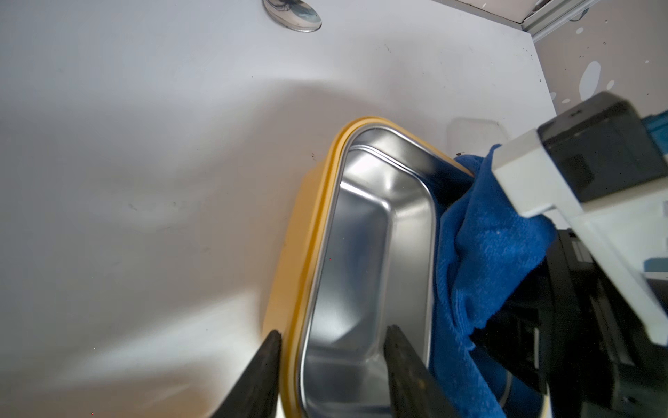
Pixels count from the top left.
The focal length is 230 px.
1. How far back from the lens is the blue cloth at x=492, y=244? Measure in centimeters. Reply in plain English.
The blue cloth at x=492, y=244 sits about 11.5 centimetres away.
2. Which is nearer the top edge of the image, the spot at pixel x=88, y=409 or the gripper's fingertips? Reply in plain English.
The gripper's fingertips are nearer the top of the image than the spot at pixel x=88, y=409.
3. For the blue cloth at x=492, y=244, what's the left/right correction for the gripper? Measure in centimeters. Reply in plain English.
Roughly 7.9 centimetres to the right.
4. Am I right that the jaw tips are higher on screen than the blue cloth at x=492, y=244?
No.
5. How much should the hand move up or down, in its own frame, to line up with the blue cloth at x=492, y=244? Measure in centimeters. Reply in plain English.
Approximately 1.9 centimetres up.
